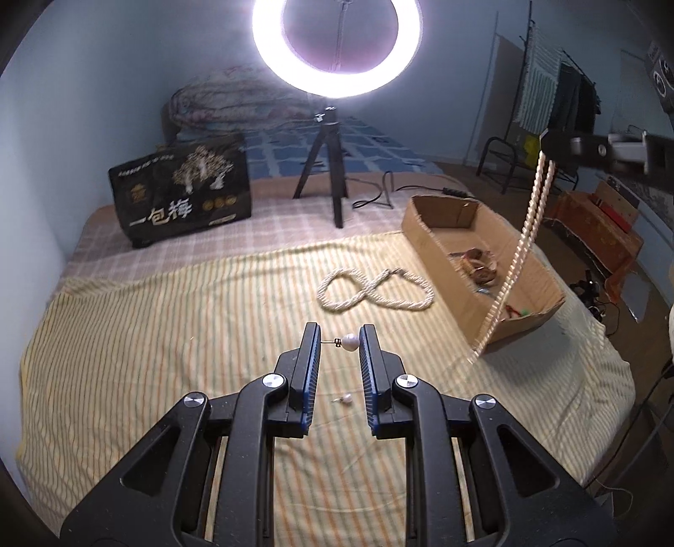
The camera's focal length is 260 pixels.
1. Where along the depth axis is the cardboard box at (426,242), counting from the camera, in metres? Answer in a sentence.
The picture puts the cardboard box at (426,242) at a depth of 0.344 meters.
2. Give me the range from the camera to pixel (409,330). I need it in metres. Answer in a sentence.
The z-distance from the camera to pixel (409,330) is 0.285 meters.
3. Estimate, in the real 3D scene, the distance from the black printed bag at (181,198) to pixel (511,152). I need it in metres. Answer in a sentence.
Pixel (511,152) lies at a distance from the black printed bag at (181,198) of about 2.469 meters.
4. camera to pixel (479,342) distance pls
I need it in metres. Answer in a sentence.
Pixel (479,342) has a depth from the camera of 0.255 meters.
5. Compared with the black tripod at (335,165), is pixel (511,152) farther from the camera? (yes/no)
Yes
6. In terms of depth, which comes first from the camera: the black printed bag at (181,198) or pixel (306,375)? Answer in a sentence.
Measured from the camera, the closer of the black printed bag at (181,198) and pixel (306,375) is pixel (306,375).
